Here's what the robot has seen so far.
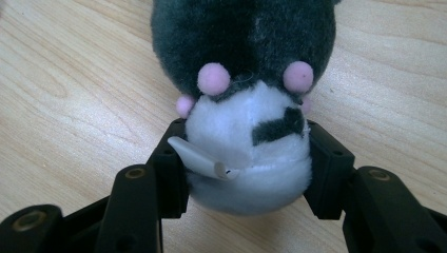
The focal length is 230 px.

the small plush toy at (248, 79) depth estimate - 7.2 centimetres
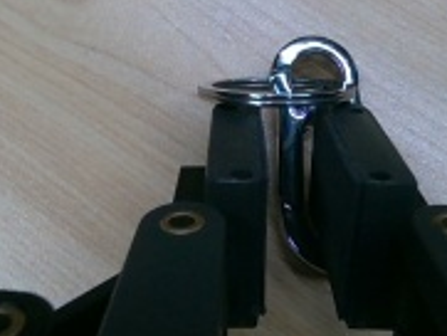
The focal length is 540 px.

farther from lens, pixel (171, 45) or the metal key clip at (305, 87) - pixel (171, 45)
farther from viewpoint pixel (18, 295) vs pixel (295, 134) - pixel (295, 134)
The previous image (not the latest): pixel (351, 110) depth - 11.6 centimetres
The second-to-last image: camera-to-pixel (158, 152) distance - 7.6 centimetres
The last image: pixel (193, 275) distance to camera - 6.1 centimetres
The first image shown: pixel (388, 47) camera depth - 11.4 centimetres
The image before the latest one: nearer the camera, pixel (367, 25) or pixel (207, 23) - pixel (207, 23)
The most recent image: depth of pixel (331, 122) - 8.7 centimetres
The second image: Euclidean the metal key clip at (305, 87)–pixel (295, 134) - 1.0 centimetres
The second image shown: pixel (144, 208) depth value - 11.1 centimetres
